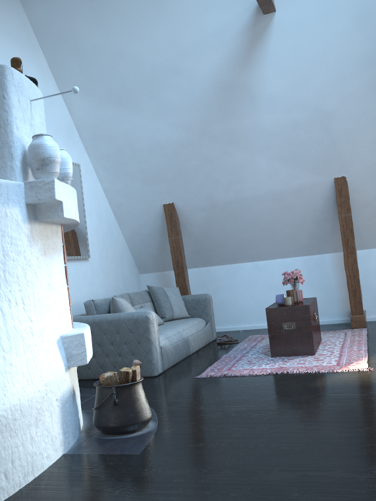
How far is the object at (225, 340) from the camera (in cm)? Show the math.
Edge pixels: (216, 341), (237, 340)
Real size ≈ 25.9 cm
Apparent size = √((237 - 216)² + (341 - 340)²) = 21 px
Focal length ≈ 580 px
Distance = focal length × real size / apparent size = 580 × 25.9 / 21 = 715.3 cm
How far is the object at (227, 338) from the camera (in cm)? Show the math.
Edge pixels: (216, 340), (237, 340)
Real size ≈ 26.2 cm
Apparent size = 237 - 216 = 21 px
Distance = focal length × real size / apparent size = 580 × 26.2 / 21 = 723.6 cm
